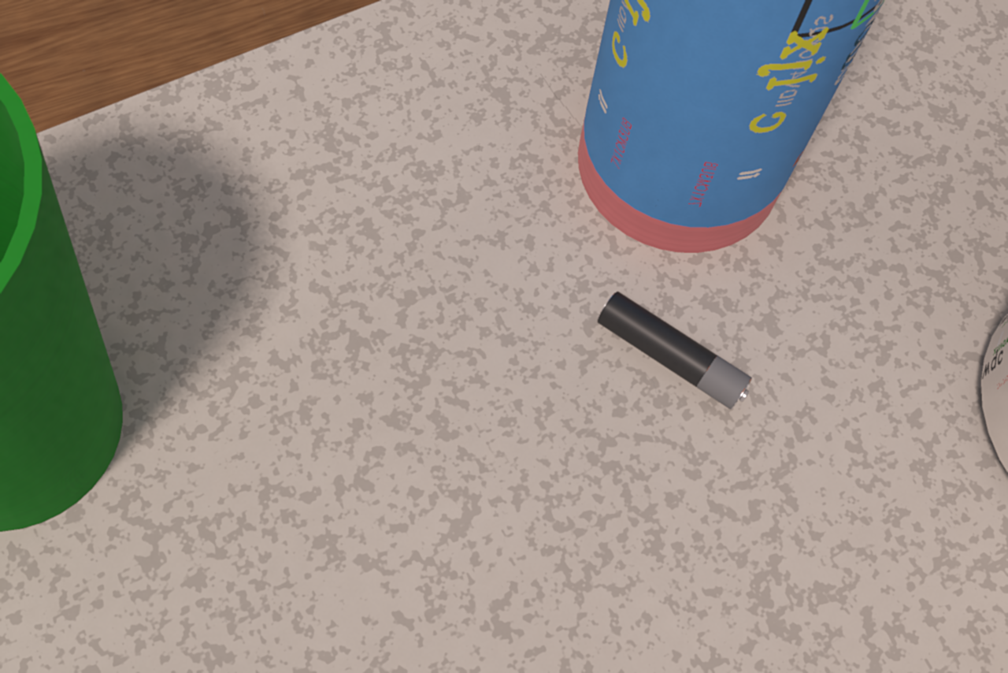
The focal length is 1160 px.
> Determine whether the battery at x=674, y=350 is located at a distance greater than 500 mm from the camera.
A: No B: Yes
A
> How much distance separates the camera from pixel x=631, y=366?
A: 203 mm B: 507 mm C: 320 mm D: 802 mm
C
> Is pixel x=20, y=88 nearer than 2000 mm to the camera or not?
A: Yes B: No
A
